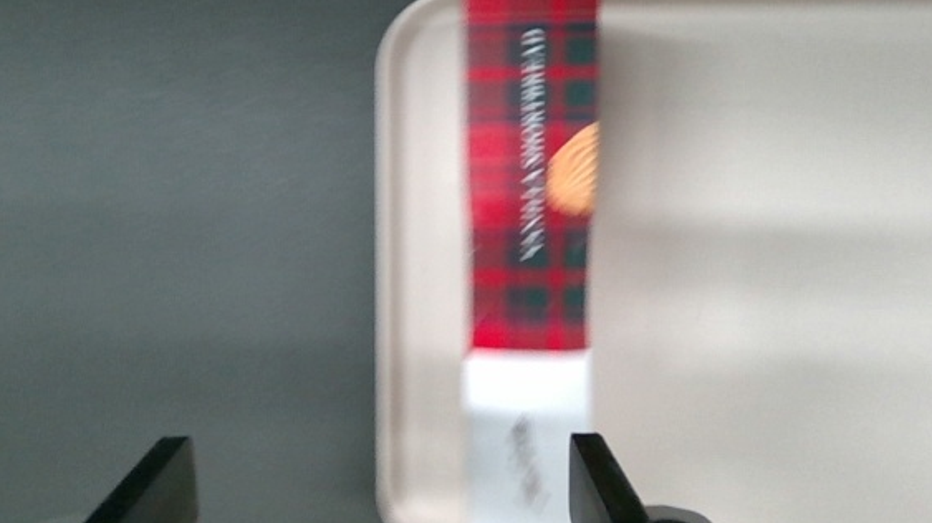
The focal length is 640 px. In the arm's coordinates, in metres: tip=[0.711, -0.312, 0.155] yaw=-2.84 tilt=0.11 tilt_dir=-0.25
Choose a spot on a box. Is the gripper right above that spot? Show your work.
Box: pixel (530, 191)
Going straight down, the gripper lands at: (426, 307)
Offset right in the image ≈ 0.043 m
Offset up in the image ≈ 0.060 m
Image right, in the arm's axes = (cos(yaw), sin(yaw)) = (cos(-2.84), sin(-2.84)) = (-0.955, -0.297)
Image up, in the arm's axes = (-sin(yaw), cos(yaw)) = (0.297, -0.955)
Move = offset right * image right + offset up * image up = 0.043 * (-0.955, -0.297) + 0.060 * (0.297, -0.955) = (-0.023, -0.070) m
New position = tip + move = (0.711, -0.312) + (-0.023, -0.070) = (0.688, -0.382) m
Length of the move = sqrt((-0.023)^2 + (-0.070)^2) = 0.074 m
Lined up (within 0.02 m)? 0.074 >= 0.02, so no
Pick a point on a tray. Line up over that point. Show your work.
Tray: pixel (768, 242)
Going straight down, the gripper lands at: (426, 307)
Offset right in the image ≈ 0.159 m
Offset up in the image ≈ 0.031 m
Image right, in the arm's axes = (cos(yaw), sin(yaw)) = (cos(-2.84), sin(-2.84)) = (-0.955, -0.297)
Image up, in the arm's axes = (-sin(yaw), cos(yaw)) = (0.297, -0.955)
Move = offset right * image right + offset up * image up = 0.159 * (-0.955, -0.297) + 0.031 * (0.297, -0.955) = (-0.143, -0.077) m
New position = tip + move = (0.711, -0.312) + (-0.143, -0.077) = (0.568, -0.389) m
Length of the move = sqrt((-0.143)^2 + (-0.077)^2) = 0.162 m
Lined up before the move (within 0.02 m)? 0.162 >= 0.02, so no
